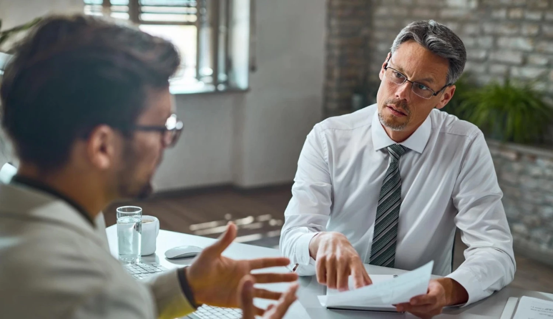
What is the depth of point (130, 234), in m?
1.55
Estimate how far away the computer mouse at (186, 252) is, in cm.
159.6
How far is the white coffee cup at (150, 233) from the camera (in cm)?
159.4
